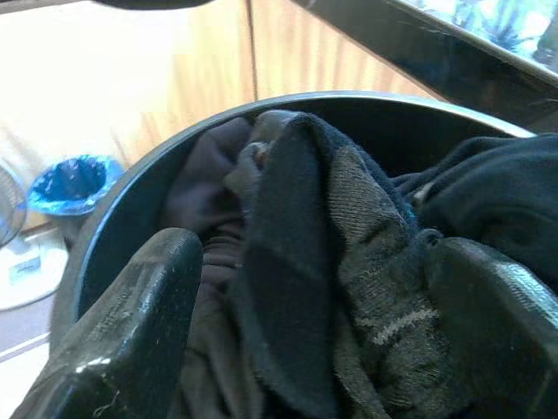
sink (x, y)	not in this picture
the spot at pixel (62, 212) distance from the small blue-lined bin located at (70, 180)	13.8 centimeters
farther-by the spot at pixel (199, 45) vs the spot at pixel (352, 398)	92.8 centimeters
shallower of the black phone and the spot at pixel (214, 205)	black phone not found
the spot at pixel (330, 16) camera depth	73.6 centimeters
